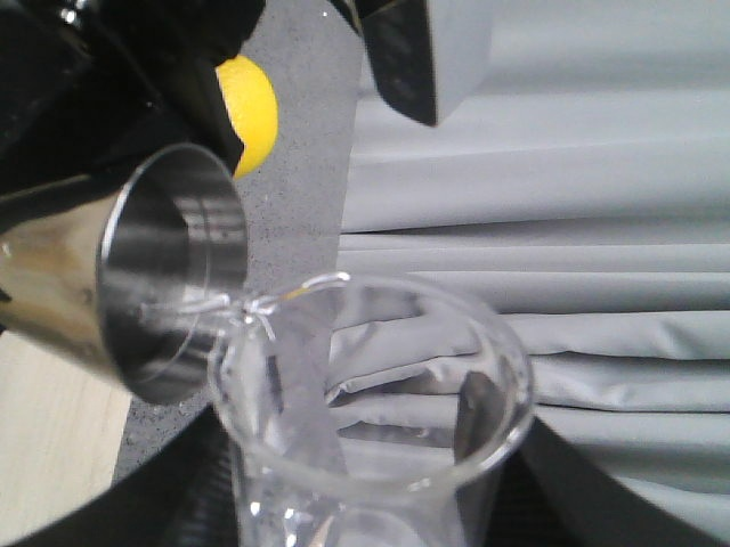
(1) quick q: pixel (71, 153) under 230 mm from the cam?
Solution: Yes
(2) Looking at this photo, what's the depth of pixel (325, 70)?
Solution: 608 mm
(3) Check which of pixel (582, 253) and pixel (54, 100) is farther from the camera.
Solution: Pixel (582, 253)
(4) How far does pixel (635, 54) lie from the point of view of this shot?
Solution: 659 mm
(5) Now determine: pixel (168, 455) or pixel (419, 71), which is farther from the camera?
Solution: Pixel (419, 71)
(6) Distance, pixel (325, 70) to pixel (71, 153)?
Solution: 526 mm
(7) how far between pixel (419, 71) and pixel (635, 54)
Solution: 644 mm
